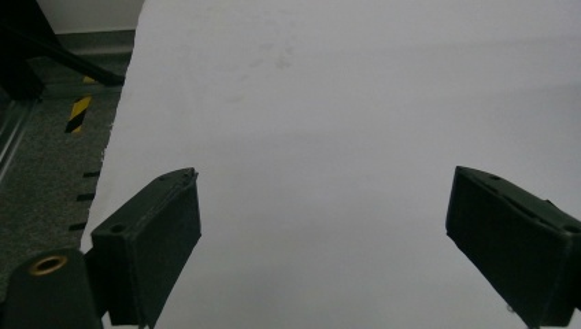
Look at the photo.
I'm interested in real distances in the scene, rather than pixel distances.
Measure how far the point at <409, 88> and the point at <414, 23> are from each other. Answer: roughly 10.8 centimetres
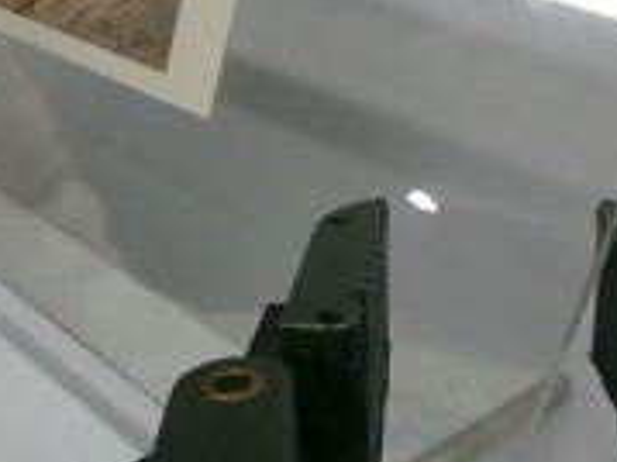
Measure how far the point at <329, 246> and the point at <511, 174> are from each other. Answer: roughly 11.7 centimetres
